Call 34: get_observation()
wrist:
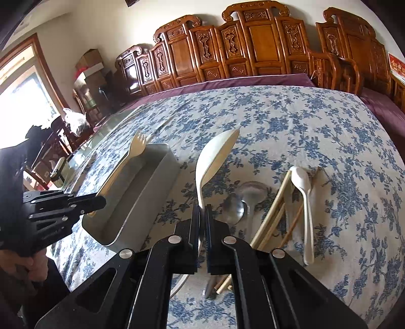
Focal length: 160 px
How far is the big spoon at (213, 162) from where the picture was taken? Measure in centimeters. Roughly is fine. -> 13 centimeters
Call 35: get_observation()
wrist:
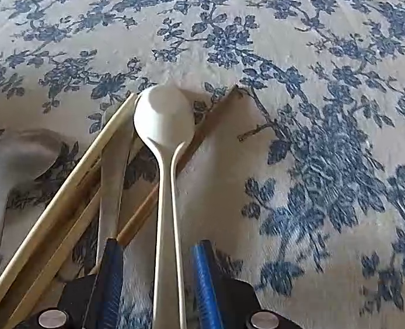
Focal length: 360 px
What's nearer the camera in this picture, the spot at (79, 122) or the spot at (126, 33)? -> The spot at (79, 122)
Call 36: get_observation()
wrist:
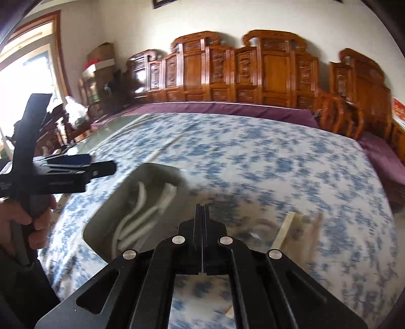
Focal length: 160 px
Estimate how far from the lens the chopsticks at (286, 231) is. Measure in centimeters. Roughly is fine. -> 21 centimeters
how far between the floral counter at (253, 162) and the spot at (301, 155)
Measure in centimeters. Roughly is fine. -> 15 centimeters
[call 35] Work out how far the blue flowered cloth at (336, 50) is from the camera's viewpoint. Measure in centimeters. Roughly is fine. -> 23 centimeters
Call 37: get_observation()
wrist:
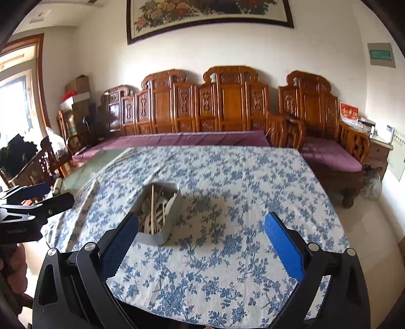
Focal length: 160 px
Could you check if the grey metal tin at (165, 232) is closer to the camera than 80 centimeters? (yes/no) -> Yes
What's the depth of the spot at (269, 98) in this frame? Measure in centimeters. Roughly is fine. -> 126 centimeters
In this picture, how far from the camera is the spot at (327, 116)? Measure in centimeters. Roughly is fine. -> 109 centimeters
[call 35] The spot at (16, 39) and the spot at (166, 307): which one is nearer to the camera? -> The spot at (166, 307)
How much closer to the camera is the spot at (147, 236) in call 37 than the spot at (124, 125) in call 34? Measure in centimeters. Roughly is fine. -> 30 centimeters
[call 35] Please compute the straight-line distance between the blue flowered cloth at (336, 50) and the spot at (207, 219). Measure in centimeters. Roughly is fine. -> 16 centimeters
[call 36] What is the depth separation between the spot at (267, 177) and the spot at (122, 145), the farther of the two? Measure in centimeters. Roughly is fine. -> 21 centimeters
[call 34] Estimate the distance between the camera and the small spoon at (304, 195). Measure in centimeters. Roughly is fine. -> 17 centimeters
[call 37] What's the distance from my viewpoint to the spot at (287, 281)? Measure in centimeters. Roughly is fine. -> 23 centimeters
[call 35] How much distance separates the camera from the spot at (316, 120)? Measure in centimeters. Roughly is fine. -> 19 centimeters
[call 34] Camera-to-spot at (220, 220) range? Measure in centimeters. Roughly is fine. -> 20 centimeters
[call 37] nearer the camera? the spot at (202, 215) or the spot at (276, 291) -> The spot at (276, 291)
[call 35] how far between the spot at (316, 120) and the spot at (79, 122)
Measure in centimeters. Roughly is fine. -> 13 centimeters
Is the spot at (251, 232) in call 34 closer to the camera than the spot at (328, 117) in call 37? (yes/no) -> Yes
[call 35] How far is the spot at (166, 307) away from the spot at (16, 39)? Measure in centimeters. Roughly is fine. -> 23 centimeters
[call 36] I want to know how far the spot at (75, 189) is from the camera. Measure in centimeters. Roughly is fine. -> 12 centimeters
